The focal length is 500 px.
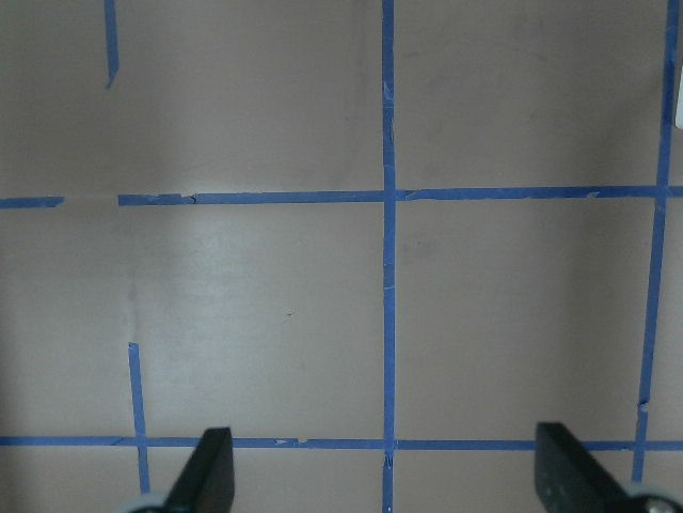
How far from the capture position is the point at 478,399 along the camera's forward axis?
0.471m

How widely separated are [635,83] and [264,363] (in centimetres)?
41.5

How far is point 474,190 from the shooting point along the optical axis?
44.3cm

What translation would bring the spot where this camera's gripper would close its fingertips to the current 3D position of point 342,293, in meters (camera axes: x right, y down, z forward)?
(-0.013, -0.023, 0.302)

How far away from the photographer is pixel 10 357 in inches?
19.26

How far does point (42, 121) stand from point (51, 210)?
0.081 m

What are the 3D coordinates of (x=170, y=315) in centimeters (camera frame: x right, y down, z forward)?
(-16.6, 5.7, 47.5)

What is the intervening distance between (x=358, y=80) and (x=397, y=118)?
0.155 feet

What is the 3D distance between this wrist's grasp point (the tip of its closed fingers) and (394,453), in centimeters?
35.2

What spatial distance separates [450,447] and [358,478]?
0.315ft

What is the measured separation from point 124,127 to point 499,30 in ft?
1.122

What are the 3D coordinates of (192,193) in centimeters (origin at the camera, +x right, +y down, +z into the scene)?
(-13.9, -5.7, 45.6)

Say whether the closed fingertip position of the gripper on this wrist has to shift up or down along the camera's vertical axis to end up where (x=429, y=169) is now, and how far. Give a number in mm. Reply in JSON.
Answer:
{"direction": "up", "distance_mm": 135}

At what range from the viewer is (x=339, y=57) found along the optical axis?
0.432m

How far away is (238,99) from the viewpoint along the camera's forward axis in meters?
0.442

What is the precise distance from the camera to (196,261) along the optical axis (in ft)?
1.526

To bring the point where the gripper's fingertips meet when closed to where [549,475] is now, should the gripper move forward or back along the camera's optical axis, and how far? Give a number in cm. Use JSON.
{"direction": "back", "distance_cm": 2.6}

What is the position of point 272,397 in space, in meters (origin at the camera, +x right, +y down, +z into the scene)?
(-0.069, 0.136, 0.481)

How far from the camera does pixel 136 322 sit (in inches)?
18.79

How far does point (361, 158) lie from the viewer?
1.456ft

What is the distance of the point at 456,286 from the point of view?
0.456m

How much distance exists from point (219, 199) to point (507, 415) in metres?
0.338

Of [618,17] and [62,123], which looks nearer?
[618,17]

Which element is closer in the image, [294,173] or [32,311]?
[294,173]

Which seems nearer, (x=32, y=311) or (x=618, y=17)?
(x=618, y=17)
